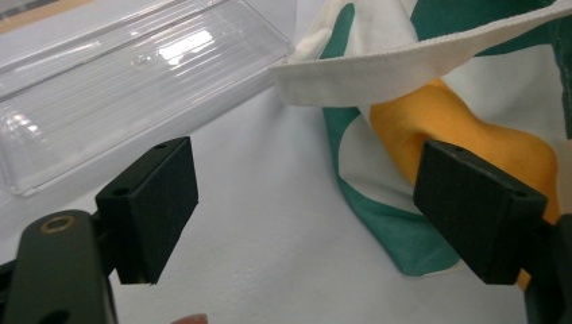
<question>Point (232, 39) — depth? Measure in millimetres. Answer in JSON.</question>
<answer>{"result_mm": 288}</answer>
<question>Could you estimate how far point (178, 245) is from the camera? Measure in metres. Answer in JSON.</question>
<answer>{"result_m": 0.191}</answer>
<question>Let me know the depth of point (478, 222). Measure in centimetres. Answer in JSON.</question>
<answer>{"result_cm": 7.8}</answer>
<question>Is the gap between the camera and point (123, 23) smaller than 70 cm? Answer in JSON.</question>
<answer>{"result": true}</answer>
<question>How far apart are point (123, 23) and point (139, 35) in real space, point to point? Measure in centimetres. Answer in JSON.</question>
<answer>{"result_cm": 2.9}</answer>
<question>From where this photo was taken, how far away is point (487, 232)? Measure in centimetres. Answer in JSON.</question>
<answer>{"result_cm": 7.5}</answer>
